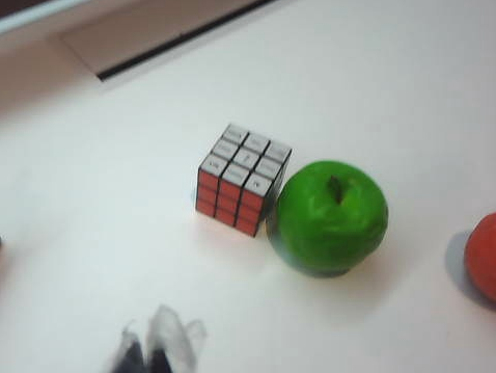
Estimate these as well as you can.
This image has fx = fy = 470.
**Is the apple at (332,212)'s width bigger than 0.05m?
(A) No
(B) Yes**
B

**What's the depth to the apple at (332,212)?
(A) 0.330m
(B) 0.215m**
A

